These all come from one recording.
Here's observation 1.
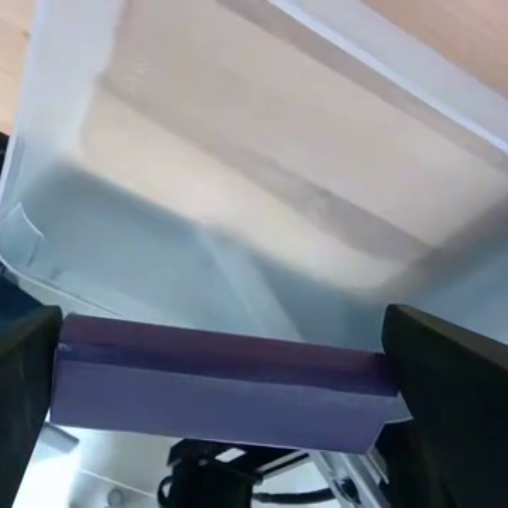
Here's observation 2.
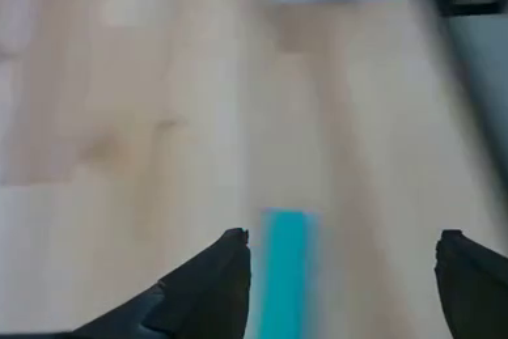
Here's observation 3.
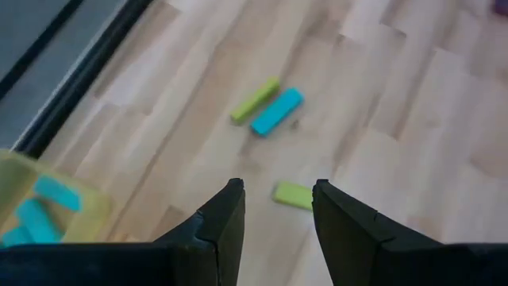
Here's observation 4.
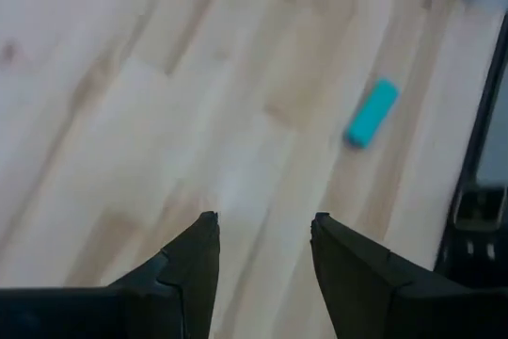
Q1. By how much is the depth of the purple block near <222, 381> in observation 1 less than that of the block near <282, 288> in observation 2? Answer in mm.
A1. 111 mm.

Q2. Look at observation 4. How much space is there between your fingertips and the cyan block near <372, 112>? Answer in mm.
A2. 243 mm.

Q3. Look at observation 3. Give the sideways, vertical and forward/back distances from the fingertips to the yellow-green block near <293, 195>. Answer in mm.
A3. 34 mm to the right, then 104 mm down, then 170 mm forward.

